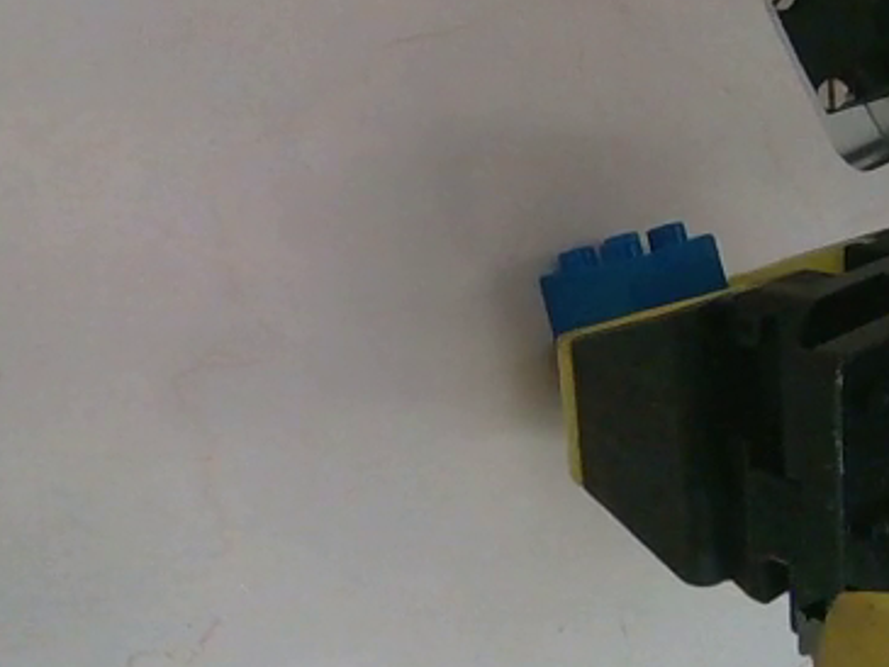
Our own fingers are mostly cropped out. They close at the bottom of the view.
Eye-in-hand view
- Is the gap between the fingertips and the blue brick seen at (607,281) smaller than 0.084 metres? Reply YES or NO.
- NO
